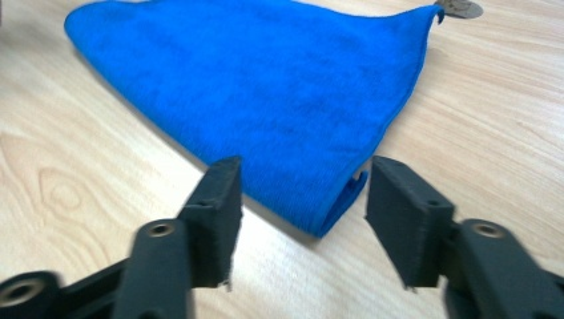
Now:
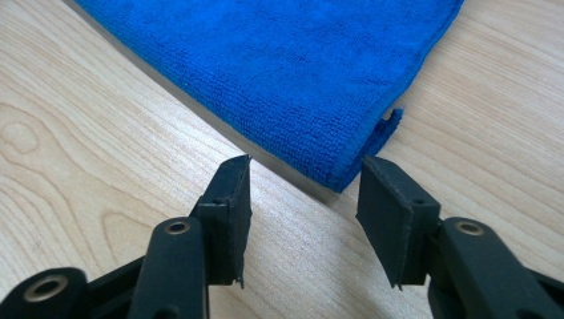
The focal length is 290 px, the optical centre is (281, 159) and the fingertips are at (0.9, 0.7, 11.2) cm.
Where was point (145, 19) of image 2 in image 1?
[168, 102]
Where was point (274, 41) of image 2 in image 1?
[269, 117]
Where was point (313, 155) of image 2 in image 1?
[297, 209]
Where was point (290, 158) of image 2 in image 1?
[281, 212]
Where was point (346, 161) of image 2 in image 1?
[322, 213]
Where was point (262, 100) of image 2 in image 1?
[259, 167]
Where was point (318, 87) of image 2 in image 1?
[302, 155]
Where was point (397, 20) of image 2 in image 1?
[366, 98]
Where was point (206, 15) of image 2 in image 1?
[215, 96]
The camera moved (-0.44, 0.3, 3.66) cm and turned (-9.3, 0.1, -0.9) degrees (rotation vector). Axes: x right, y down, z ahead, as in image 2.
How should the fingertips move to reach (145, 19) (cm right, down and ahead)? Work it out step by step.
Match in image 1: (168, 102)
Lens distortion: small
With the camera's turn undone = (168, 102) rotated by (9.3, -0.1, 0.9) degrees = (163, 49)
Shift in y = 49 - 19 = 30 px
Pixels from centre = 49 - 159 = -110 px
Depth = (focal length * move down - pixels from centre * move ahead) / shift = (290 * 0.3 - (-110) * 3.66) / 30 = (87 - (-402.6)) / 30 = 489.6 / 30 = 16.3 cm
Right of the camera = (x - centre x) * depth / focal length = (145 - 281) * 16.3 / 290 = -7.6 cm
Down from the camera = (y - centre y) * depth / focal length = (19 - 159) * 16.3 / 290 = -7.9 cm
Offset = (right, down, depth) - fingertips = (-7.6, -7.9, 16.3) - (0.9, 0.7, 11.2) = (-8.5, -8.6, 5.1) cm
Is that point where the fingertips would close? no
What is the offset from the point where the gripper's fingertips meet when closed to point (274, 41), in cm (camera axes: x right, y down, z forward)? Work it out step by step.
Match in image 1: (269, 117)
Lens distortion: small
With the camera's turn undone = (269, 117) rotated by (9.3, -0.1, 0.9) degrees = (269, 67)
Shift in y = 67 - 41 = 26 px
Pixels from centre = 67 - 159 = -92 px
Depth = (focal length * move down - pixels from centre * move ahead) / shift = (290 * 0.3 - (-92) * 3.66) / 26 = (87 - (-336.72)) / 26 = 423.72 / 26 = 16.3 cm
Right of the camera = (x - centre x) * depth / focal length = (274 - 281) * 16.3 / 290 = -0.4 cm
Down from the camera = (y - centre y) * depth / focal length = (41 - 159) * 16.3 / 290 = -6.6 cm
Offset = (right, down, depth) - fingertips = (-0.4, -6.6, 16.3) - (0.9, 0.7, 11.2) = (-1.3, -7.3, 5.1) cm
Is that point where the fingertips would close? no
